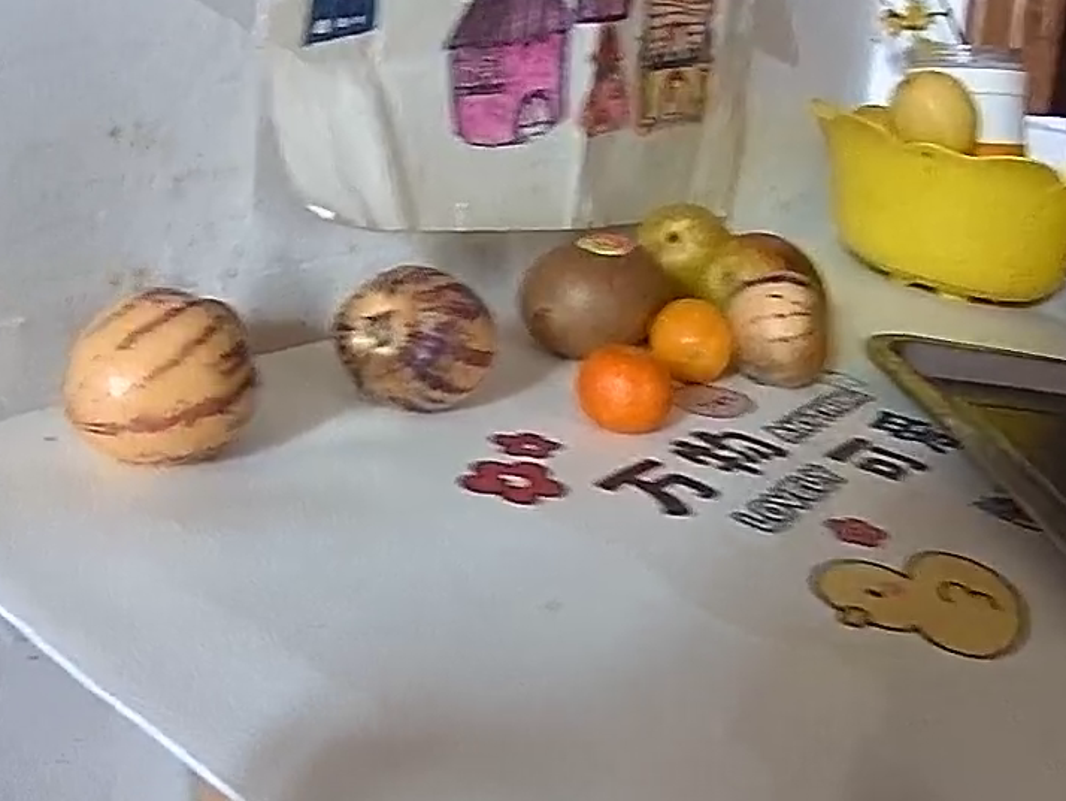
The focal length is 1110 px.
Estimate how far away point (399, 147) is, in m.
0.410
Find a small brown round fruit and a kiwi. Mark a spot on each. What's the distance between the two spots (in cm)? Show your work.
Small brown round fruit: at (161, 378), depth ≈ 28.5 cm
Kiwi: at (591, 290), depth ≈ 42.1 cm
Gap across the image ≈ 13.7 cm
Depth gap = 42.1 - 28.5 = 13.6 cm
Distance = sqrt(gap across the image^2 + depth gap^2) = sqrt(13.7^2 + 13.6^2) = 19.3 cm
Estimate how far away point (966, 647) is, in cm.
27.3
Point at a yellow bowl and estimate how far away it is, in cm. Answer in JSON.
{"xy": [957, 223], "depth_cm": 61.0}
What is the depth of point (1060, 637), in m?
0.281
